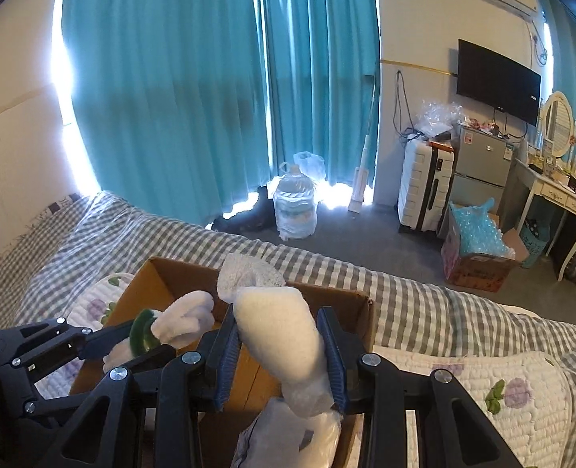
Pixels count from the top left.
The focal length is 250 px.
[request] Checking: how far is the spot at <253, 146> from my camera right now?
(A) 1.85 meters
(B) 3.08 meters
(C) 1.11 meters
[reply] (A) 1.85 meters
[request] From where this photo was taken, how far away is the spot at <246, 355>?
(A) 0.56 meters
(B) 0.26 meters
[reply] (B) 0.26 meters
[request] Now find how far the spot at <118, 282> is from the spot at <278, 277>.
(A) 0.17 meters
(B) 0.36 meters
[reply] (B) 0.36 meters
